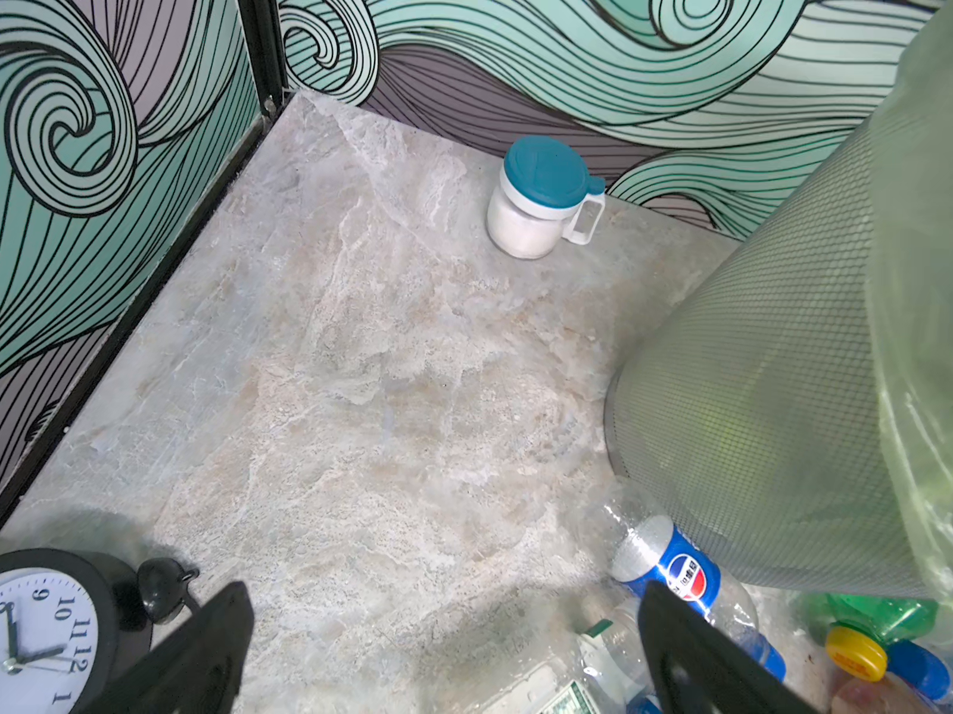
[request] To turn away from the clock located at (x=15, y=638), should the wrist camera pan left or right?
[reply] Right
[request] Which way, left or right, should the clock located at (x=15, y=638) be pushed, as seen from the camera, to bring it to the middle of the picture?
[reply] Right
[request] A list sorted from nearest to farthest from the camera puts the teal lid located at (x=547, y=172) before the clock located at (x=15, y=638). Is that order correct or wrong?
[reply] Wrong
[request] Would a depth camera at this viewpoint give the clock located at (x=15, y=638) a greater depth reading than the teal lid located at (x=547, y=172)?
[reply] No
